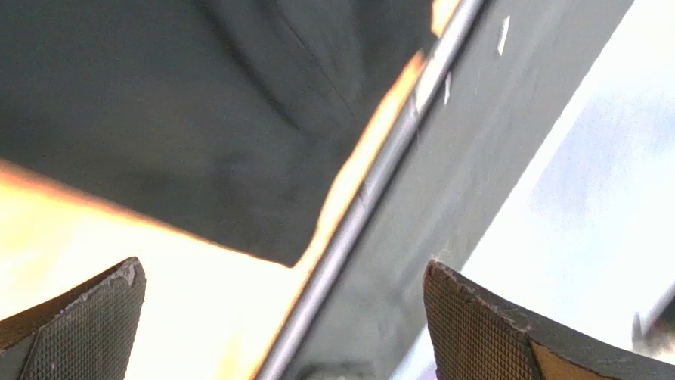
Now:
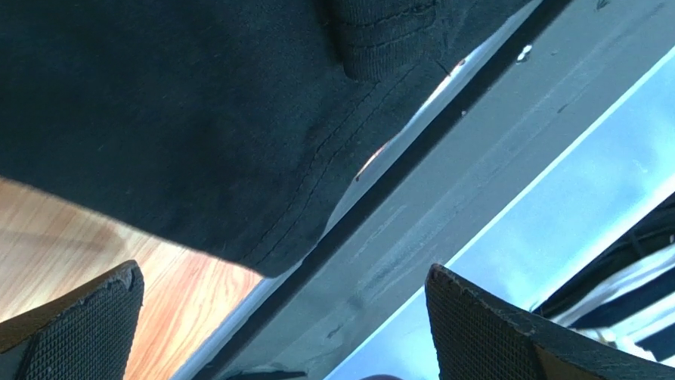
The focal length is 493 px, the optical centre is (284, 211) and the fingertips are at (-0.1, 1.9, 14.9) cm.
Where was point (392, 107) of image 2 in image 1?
[335, 149]
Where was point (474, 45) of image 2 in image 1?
[380, 94]
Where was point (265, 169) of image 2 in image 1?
[264, 192]
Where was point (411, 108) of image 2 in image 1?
[349, 147]
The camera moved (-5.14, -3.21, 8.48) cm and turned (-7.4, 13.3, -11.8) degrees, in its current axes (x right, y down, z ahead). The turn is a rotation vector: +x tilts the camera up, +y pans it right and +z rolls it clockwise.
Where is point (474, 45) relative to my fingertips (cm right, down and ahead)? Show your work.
In image 1: (380, 94)
Lens distortion: small
Corrected for the turn = (380, 94) rotated by (7.4, -13.3, 11.8) degrees = (295, 39)
Disparity in x = 295 - 474 = -179 px
Pixels from centre = 295 - 284 = 11 px
Depth = (focal length * move right - pixels from centre * move ahead) / disparity = (493 * (-5.14) - 11 * 8.48) / (-179) = (-2534.02 - 93.28) / (-179) = -2627.3 / (-179) = 14.7 cm
Right of the camera = (x - centre x) * depth / focal length = (474 - 284) * 14.7 / 493 = 5.7 cm
Down from the camera = (y - centre y) * depth / focal length = (45 - 211) * 14.7 / 493 = -4.9 cm
Offset = (right, down, depth) - fingertips = (5.7, -4.9, 14.7) - (-0.1, 1.9, 14.9) = (5.8, -6.8, -0.2) cm
Is that point where the fingertips would close? no
